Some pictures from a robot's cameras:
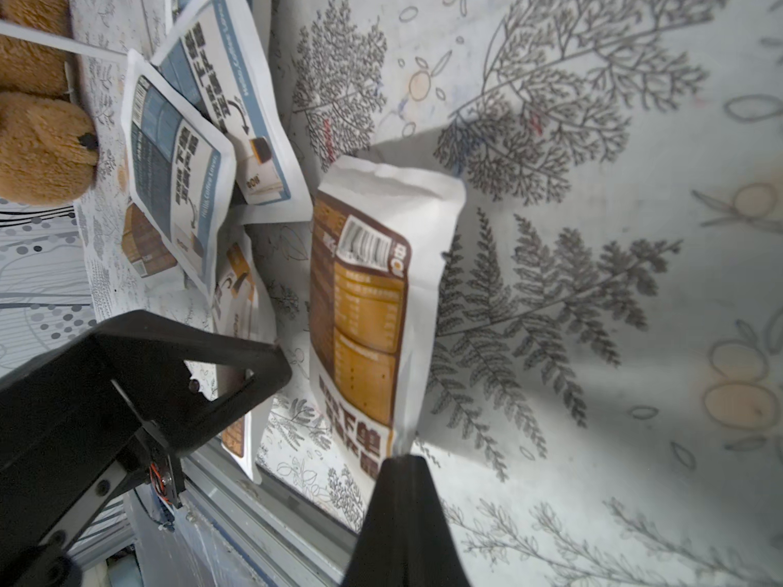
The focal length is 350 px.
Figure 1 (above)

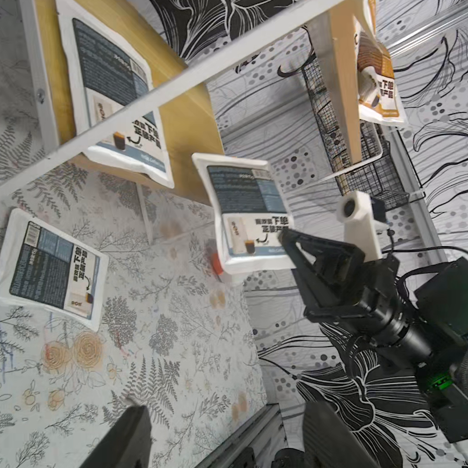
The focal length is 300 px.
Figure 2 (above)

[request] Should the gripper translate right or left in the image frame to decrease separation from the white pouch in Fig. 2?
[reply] Left
